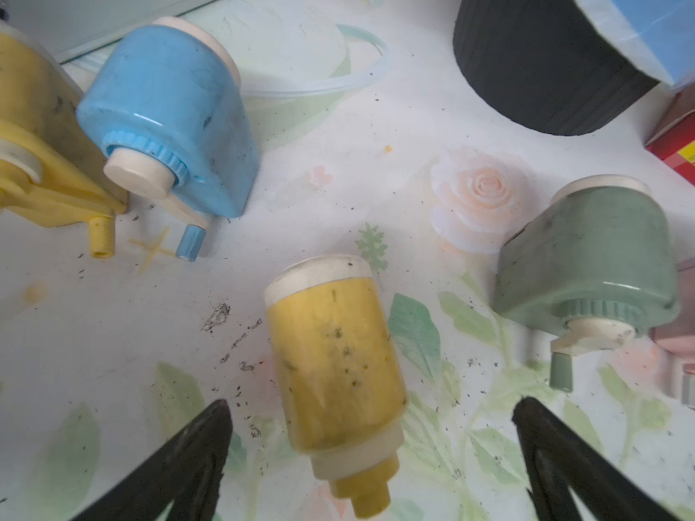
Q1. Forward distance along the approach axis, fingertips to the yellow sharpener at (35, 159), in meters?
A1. approx. 0.074 meters

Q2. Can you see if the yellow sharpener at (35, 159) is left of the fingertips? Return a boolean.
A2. true

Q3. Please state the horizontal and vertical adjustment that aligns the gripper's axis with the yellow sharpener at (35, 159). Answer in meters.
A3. left by 0.156 meters, then up by 0.063 meters

